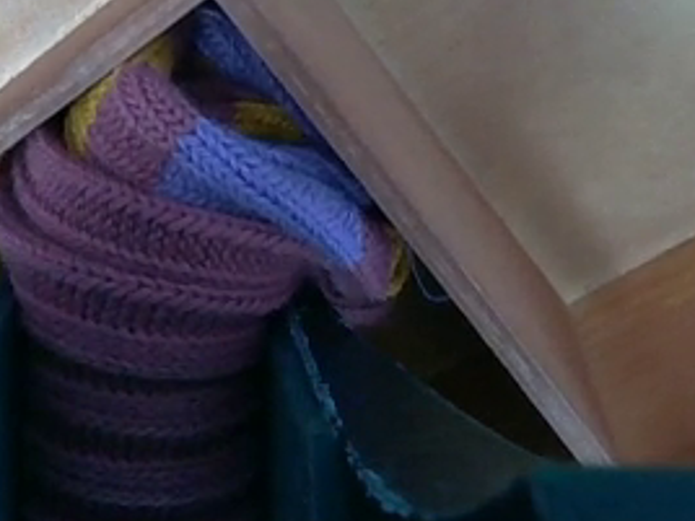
In terms of distance to the camera, between the point at 53,356 and the wooden tray at 460,257 the larger belongs to the wooden tray at 460,257.
The vector from the rolled maroon sock at 151,203 to the point at 483,371 has a length of 9 cm.
The depth at the rolled maroon sock at 151,203 is 11 cm.
In this image, the depth of the point at 483,371 is roughly 18 cm.
